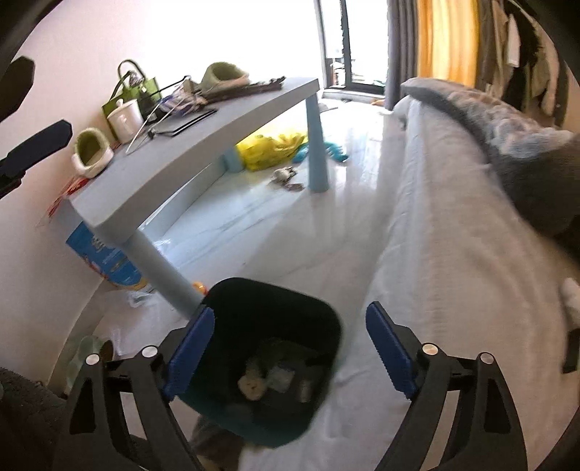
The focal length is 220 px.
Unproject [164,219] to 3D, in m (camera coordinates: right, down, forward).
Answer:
(-0.537, -0.108, 0.840)

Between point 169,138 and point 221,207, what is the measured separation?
21.95 inches

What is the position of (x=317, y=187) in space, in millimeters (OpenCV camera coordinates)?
(111, -231, 878)

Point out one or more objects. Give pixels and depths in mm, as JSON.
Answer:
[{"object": "dark trash bin", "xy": [312, 315], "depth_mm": 337}, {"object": "light blue table", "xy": [203, 145], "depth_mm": 311}, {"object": "yellow bag", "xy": [268, 149], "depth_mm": 977}, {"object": "white jar", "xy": [125, 116], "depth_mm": 377}]

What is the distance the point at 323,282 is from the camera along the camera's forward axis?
630 millimetres

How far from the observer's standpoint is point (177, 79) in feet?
2.03

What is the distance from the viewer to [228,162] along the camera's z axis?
1.03m

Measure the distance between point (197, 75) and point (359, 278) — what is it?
1.02 metres

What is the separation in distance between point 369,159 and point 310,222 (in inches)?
20.35

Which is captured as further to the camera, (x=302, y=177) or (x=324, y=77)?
(x=324, y=77)

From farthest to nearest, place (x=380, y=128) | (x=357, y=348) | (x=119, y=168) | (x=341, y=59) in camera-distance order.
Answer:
(x=341, y=59) > (x=380, y=128) > (x=119, y=168) > (x=357, y=348)

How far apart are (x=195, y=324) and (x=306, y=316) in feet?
0.93

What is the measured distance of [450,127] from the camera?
306 millimetres

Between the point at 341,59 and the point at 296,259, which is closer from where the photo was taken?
the point at 296,259

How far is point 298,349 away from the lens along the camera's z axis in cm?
49.9

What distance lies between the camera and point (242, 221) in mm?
836

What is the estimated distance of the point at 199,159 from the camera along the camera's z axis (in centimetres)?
31.4

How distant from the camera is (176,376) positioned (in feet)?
0.22
